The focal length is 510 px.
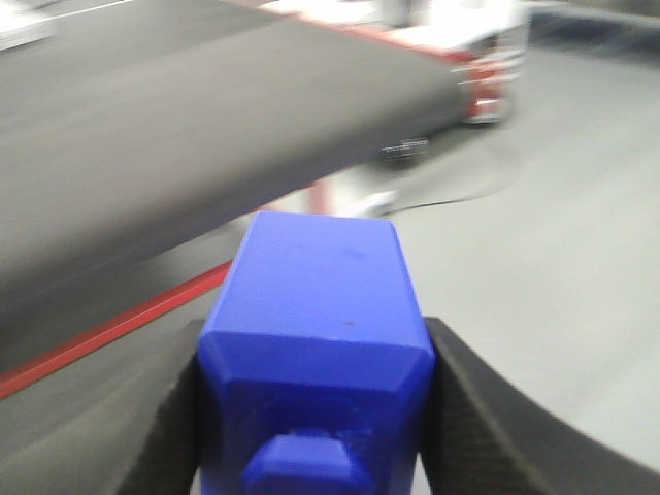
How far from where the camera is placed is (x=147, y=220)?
0.665m

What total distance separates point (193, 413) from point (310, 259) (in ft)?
0.141

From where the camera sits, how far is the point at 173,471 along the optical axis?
0.275ft

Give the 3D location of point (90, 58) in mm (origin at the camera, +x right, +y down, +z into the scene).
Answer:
(-518, -381, 1166)

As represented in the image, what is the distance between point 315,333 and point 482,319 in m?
1.487

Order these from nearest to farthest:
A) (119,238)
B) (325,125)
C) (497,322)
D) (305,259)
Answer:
(305,259)
(119,238)
(325,125)
(497,322)

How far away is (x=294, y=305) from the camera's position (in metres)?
0.103

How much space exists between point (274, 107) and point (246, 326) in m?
0.863

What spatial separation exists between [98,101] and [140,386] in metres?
1.110

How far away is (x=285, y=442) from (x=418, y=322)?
36 mm

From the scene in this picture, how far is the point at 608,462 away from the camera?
6.7 centimetres

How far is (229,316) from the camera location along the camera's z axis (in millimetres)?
100

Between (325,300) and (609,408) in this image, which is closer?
(325,300)

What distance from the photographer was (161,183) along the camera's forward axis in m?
0.737

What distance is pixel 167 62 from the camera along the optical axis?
1133mm

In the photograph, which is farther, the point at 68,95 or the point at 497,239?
the point at 497,239

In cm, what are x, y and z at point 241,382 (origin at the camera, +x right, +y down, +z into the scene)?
(-1.3, 2.7, 8.8)

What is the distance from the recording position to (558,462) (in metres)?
0.065

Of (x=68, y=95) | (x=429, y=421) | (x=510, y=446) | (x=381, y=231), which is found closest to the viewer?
(x=510, y=446)

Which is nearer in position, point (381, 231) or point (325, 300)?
point (325, 300)

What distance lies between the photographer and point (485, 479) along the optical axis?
73 millimetres

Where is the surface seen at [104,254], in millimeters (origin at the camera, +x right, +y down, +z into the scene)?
(-261, 35, 625)

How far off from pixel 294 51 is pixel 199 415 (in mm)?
1199
